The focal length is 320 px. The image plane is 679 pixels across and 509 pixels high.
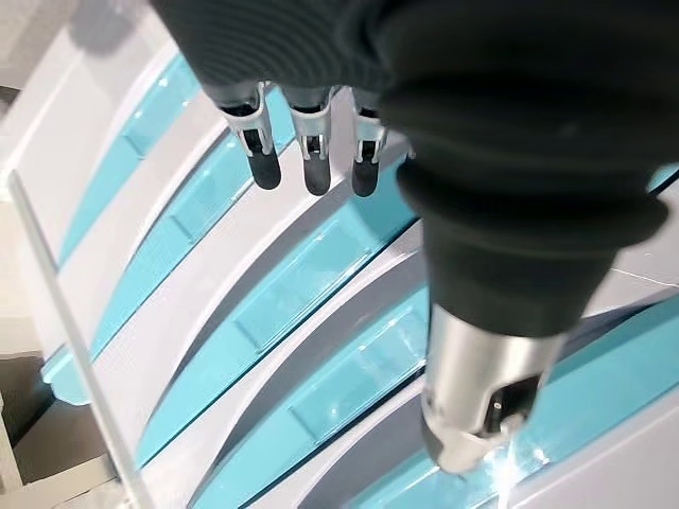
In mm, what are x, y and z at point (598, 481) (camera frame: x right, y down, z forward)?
(123, 94, 149)

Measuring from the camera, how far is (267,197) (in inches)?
9.22

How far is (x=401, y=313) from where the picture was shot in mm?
185

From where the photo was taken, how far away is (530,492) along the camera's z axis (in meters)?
0.156

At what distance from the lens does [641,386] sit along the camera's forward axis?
0.144 m

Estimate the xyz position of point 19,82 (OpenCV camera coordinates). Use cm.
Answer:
(-43.0, -27.0, 44.8)

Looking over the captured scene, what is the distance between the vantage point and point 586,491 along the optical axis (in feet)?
0.492

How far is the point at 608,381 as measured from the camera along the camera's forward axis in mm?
148

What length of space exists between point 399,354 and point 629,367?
4.05 inches

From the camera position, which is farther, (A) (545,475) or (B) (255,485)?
(B) (255,485)

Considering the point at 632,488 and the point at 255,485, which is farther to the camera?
the point at 255,485

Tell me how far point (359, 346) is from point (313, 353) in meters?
0.031

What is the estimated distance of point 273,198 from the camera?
0.232 meters

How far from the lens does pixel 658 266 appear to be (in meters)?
0.147

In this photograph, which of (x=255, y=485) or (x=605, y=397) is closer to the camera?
(x=605, y=397)

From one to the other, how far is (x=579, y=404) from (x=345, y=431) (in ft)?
0.389

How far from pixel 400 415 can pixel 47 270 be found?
1.338 ft

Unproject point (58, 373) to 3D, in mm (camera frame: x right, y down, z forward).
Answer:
(-364, 127, 436)

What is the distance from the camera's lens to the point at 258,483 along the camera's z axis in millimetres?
213

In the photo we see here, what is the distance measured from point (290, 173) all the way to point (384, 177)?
0.227 feet

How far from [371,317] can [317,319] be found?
0.036 meters
